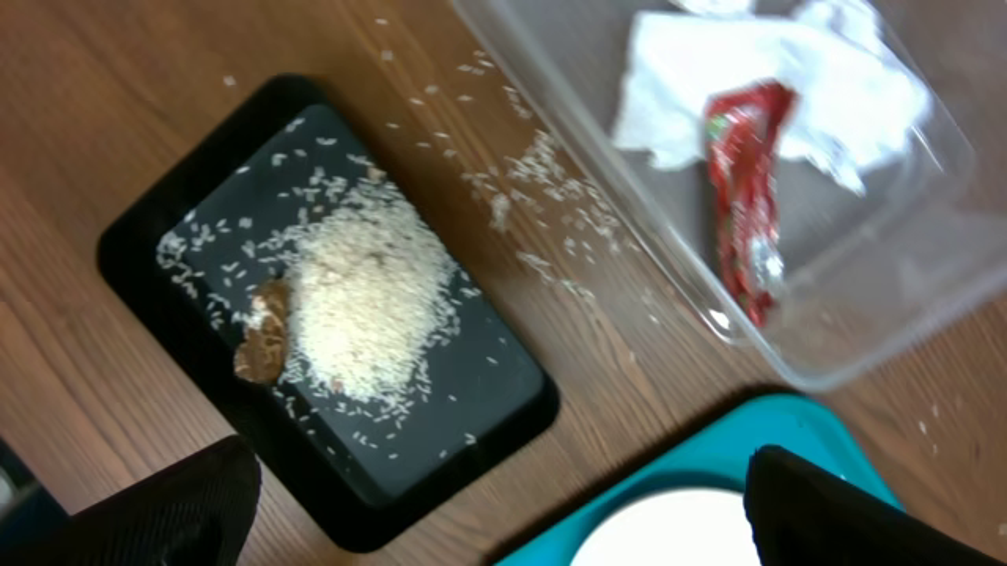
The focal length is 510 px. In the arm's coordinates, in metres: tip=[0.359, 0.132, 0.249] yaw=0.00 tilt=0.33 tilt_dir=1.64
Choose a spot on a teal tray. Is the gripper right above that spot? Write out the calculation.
Teal tray: at (784, 422)
Spot straight below the gripper: (512, 285)
Gap right in the image ≈ 0.189 m
Gap up in the image ≈ -0.093 m
Image right, in the arm's axes = (cos(yaw), sin(yaw)) = (cos(0.00), sin(0.00)) = (1.000, 0.000)
Image up, in the arm's axes = (-sin(yaw), cos(yaw)) = (0.000, 1.000)
Move = gap right · image right + gap up · image up = 0.189 · (1.000, 0.000) + (-0.093) · (0.000, 1.000) = (0.189, -0.093) m
Target = tip + move = (0.359, 0.132) + (0.189, -0.093) = (0.548, 0.039) m
Length of the move = √(0.189² + (-0.093)²) = 0.211 m
Lined up (within 0.02 m)? 0.211 ≥ 0.02, so no
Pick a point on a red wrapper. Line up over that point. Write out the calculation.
Red wrapper: at (746, 112)
Spot straight below the gripper: (512, 285)
Gap right in the image ≈ 0.133 m
Gap up in the image ≈ 0.107 m
Image right, in the arm's axes = (cos(yaw), sin(yaw)) = (cos(0.00), sin(0.00)) = (1.000, 0.000)
Image up, in the arm's axes = (-sin(yaw), cos(yaw)) = (0.000, 1.000)
Move = gap right · image right + gap up · image up = 0.133 · (1.000, 0.000) + 0.107 · (0.000, 1.000) = (0.133, 0.107) m
Target = tip + move = (0.359, 0.132) + (0.133, 0.107) = (0.492, 0.239) m
Length of the move = √(0.133² + 0.107²) = 0.171 m
Already lined up (within 0.02 m)? 0.171 ≥ 0.02, so no
